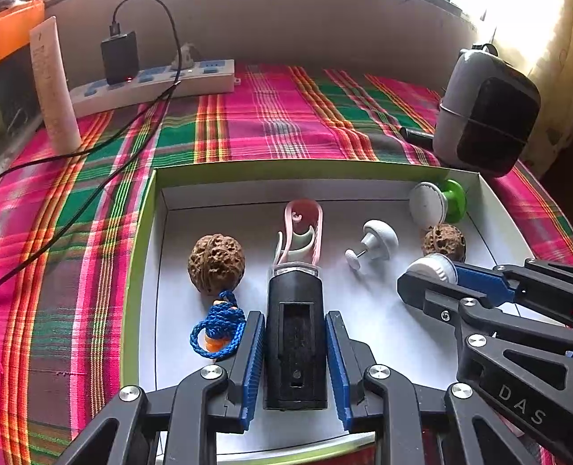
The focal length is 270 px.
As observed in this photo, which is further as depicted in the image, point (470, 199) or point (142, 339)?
point (470, 199)

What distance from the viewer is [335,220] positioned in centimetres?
17.4

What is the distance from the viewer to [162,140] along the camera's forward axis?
22.2 cm

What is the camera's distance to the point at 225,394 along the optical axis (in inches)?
2.75

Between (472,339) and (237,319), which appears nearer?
(472,339)

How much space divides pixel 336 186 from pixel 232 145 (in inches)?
3.97

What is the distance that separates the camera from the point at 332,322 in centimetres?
10.8

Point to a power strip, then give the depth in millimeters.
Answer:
(151,84), 265 millimeters

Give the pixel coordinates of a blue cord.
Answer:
(218, 328)

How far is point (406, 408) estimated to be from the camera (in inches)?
2.23

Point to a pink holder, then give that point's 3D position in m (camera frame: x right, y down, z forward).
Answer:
(300, 237), at (0.008, 0.003, 0.143)

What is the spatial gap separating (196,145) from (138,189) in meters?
0.066

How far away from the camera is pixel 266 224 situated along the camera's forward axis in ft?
0.548

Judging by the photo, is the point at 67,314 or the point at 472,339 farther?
the point at 67,314

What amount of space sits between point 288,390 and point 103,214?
0.541 ft

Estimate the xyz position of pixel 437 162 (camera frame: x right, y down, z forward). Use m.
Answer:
(0.155, -0.075, 0.246)

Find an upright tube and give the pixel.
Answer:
(56,86)

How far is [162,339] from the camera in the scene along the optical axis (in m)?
0.115

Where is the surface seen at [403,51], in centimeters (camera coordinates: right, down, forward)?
(23.1, -37.1, 42.9)

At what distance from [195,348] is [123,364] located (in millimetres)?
34

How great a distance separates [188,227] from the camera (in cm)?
15.9
